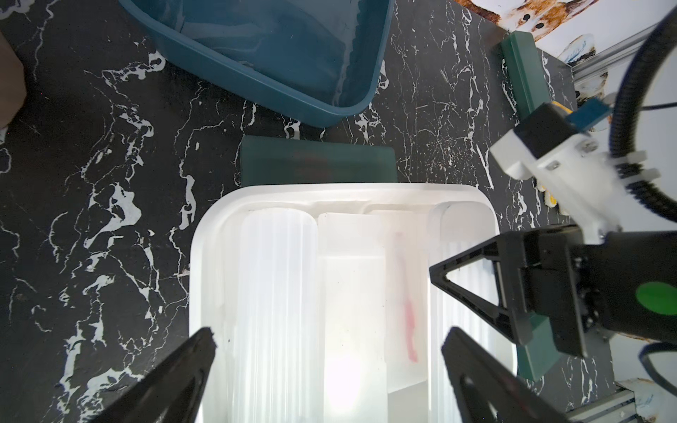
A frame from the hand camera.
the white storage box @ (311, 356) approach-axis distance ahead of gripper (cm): 7
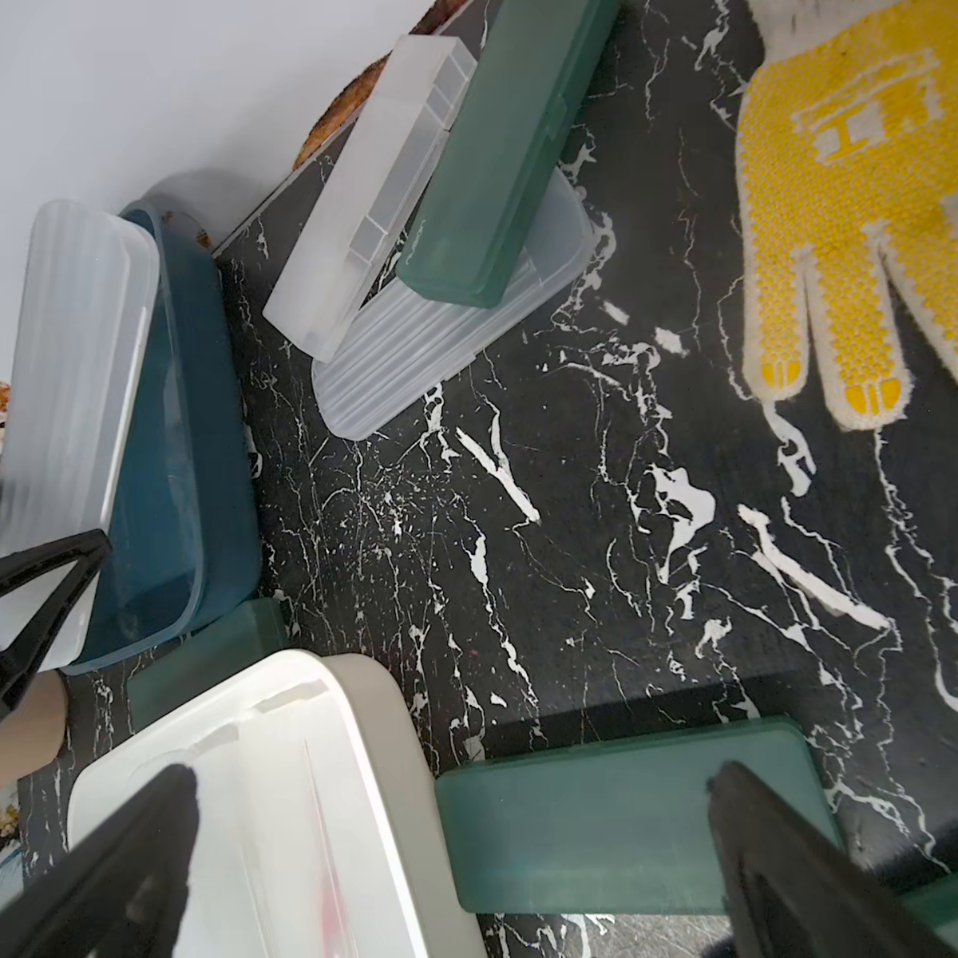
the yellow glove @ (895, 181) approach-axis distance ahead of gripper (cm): 21
